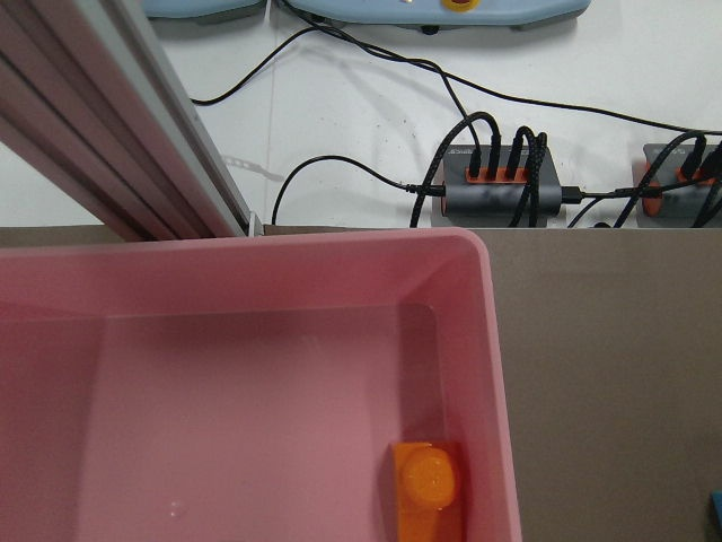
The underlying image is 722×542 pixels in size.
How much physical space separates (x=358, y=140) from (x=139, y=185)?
0.289 metres

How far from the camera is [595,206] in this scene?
449mm

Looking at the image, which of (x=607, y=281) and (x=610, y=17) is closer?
(x=607, y=281)

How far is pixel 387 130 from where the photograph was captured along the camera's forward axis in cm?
48.4

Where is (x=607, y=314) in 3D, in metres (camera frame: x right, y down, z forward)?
(0.150, 0.028, 0.320)

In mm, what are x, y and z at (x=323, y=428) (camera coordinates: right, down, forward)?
(-23, 91, 300)

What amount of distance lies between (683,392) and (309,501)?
22.5 cm

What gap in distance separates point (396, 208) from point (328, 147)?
0.287ft

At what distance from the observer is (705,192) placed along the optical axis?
419 mm

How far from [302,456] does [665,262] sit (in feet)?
0.829

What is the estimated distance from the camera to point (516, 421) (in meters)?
0.301

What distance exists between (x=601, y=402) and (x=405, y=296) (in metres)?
0.130

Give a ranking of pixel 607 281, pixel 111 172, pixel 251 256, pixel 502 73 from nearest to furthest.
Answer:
pixel 111 172
pixel 251 256
pixel 607 281
pixel 502 73

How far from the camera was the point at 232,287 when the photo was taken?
0.278 meters

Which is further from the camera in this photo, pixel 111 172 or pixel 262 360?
pixel 262 360

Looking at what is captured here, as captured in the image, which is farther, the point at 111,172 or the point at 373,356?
the point at 373,356

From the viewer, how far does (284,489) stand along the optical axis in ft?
0.953

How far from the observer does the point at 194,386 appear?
30.8 centimetres

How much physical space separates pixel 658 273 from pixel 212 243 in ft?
0.887

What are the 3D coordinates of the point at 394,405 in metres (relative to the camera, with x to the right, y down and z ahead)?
(0.018, 0.079, 0.303)

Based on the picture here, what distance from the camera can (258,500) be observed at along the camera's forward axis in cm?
28.9

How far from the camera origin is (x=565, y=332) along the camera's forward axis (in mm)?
317

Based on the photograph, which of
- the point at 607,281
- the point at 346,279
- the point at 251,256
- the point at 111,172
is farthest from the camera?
the point at 607,281
